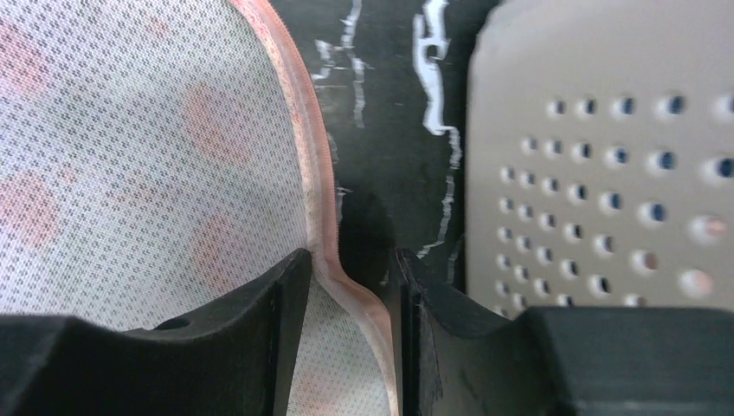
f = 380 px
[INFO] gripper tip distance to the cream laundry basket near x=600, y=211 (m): 0.090
